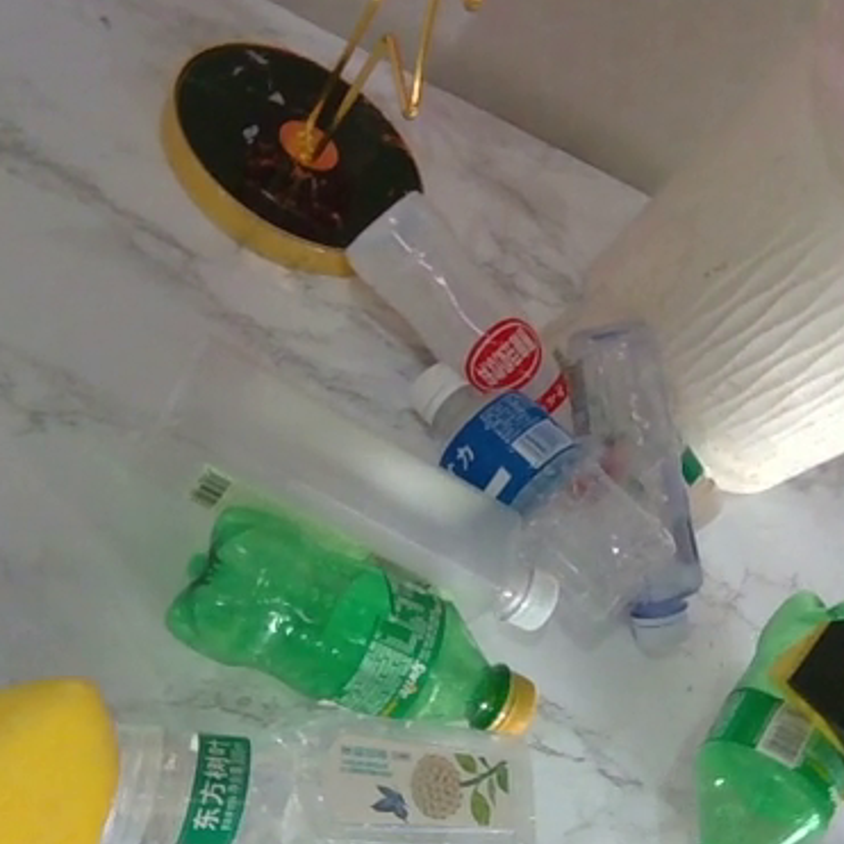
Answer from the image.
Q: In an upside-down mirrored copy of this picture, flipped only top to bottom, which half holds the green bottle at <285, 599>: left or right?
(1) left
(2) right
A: 1
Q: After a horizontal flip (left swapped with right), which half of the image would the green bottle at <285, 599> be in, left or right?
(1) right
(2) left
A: 1
